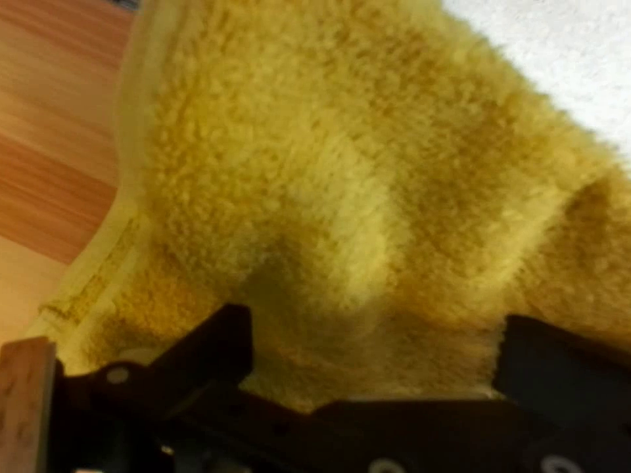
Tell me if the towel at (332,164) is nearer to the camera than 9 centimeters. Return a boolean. False
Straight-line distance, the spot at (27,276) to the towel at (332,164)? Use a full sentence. The real-world distance between the spot at (27,276) and the towel at (332,164) is approximately 10.0 centimeters.
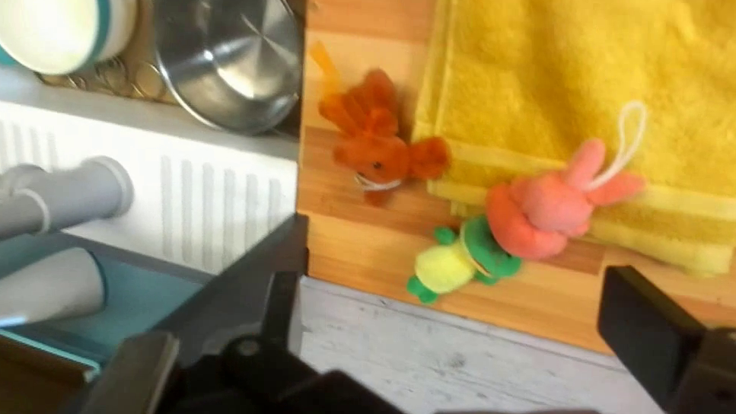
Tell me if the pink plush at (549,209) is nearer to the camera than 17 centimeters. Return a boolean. False
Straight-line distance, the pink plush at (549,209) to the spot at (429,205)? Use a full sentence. The real-world distance between the pink plush at (549,209) and the spot at (429,205) is approximately 8.8 centimeters.
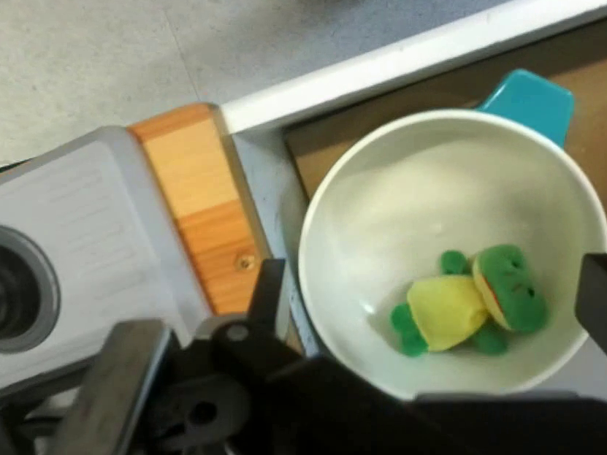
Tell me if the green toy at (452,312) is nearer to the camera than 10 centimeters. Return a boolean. False
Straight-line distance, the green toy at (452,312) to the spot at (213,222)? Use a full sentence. The real-world distance between the green toy at (452,312) and the spot at (213,222) is approximately 11.0 centimeters.
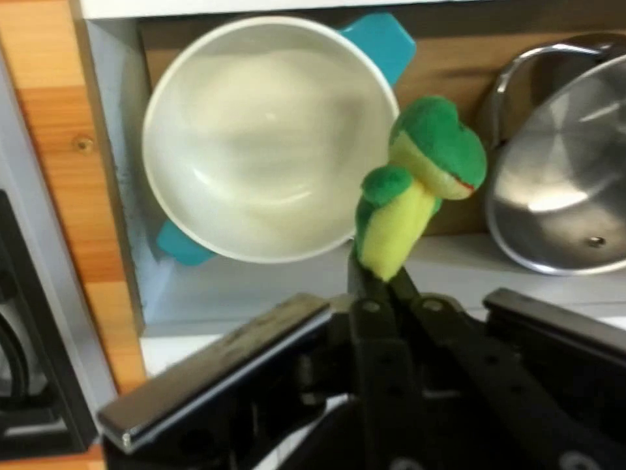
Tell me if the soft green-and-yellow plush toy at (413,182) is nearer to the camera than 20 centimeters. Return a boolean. True
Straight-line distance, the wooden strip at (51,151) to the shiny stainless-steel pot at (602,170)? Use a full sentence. The real-world distance between the wooden strip at (51,151) and the shiny stainless-steel pot at (602,170) is approximately 29.1 centimeters.
